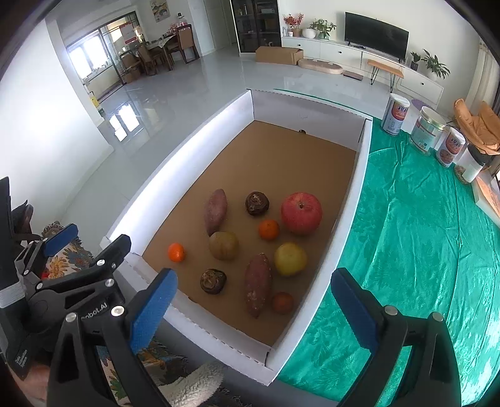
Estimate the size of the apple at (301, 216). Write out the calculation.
Physical size ≈ 6.6 cm
Edges: (301, 192), (301, 234)
Size in the image = 234 - 192 = 42 px
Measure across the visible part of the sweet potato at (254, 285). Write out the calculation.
Physical size ≈ 3.7 cm
Edges: (244, 285), (271, 285)
Size in the image = 271 - 244 = 27 px
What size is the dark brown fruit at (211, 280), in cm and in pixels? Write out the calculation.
Physical size ≈ 3.8 cm
Edges: (201, 276), (224, 286)
Size in the image = √((224 - 201)² + (286 - 276)²) = 25 px
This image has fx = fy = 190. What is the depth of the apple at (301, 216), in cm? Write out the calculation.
Depth = focal length · physical size / size in the image = 190 · 6.6 / 42 = 29.9 cm
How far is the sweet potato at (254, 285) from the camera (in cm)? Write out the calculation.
Depth = focal length · physical size / size in the image = 190 · 3.7 / 27 = 26.0 cm
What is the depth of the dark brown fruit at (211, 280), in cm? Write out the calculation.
Depth = focal length · physical size / size in the image = 190 · 3.8 / 25 = 28.9 cm
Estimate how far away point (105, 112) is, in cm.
234.3
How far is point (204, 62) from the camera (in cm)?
261.1
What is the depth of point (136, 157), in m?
1.392
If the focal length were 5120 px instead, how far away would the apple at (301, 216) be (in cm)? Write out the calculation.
Depth = focal length · physical size / size in the image = 5120 · 6.6 / 42 = 804.6 cm
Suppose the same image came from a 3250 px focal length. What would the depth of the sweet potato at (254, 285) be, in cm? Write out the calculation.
Depth = focal length · physical size / size in the image = 3250 · 3.7 / 27 = 445.4 cm
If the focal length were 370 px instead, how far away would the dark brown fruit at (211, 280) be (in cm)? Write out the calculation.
Depth = focal length · physical size / size in the image = 370 · 3.8 / 25 = 56.2 cm
